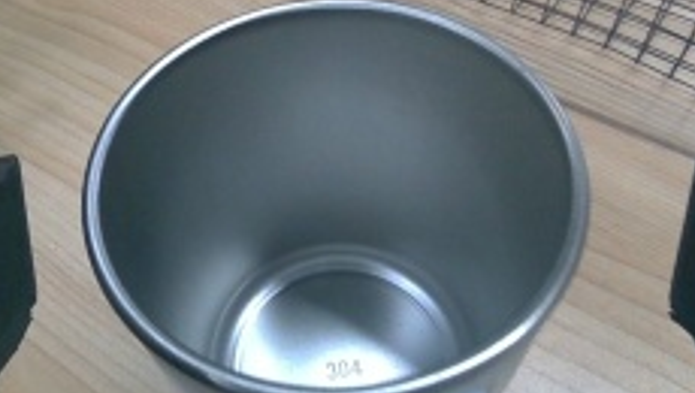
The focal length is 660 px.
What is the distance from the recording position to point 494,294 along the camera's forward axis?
16.2 centimetres

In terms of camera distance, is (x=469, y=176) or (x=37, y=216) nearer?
(x=469, y=176)

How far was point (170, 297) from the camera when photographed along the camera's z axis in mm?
153

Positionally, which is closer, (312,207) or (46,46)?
(312,207)

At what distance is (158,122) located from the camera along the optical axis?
14.1 cm

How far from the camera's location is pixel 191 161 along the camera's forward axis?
0.502 feet

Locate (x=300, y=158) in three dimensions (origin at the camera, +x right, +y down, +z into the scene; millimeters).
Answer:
(-12, -10, 169)

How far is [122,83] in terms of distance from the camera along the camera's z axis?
268mm

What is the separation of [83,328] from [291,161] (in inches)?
3.68

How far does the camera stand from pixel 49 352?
20.1 cm

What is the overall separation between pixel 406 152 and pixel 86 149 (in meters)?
0.144

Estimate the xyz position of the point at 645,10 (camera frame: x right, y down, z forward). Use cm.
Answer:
(12.7, -8.0, 28.6)

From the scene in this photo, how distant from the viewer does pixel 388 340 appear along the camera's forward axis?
0.183 m

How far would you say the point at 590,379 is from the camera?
0.198 m

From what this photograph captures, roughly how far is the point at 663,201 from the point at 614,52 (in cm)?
7.3

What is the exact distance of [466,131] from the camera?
15.1 centimetres

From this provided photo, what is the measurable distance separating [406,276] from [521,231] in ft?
0.158

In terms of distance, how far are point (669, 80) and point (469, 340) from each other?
0.152 meters

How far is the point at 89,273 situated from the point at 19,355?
3.2 cm

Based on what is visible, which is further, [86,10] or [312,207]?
[86,10]

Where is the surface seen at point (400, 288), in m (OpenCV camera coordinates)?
(0.014, 0.025, 0.188)

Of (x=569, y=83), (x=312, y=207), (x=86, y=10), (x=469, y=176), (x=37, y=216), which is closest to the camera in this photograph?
(x=469, y=176)

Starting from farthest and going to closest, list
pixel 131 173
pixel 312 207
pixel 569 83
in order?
pixel 569 83
pixel 312 207
pixel 131 173
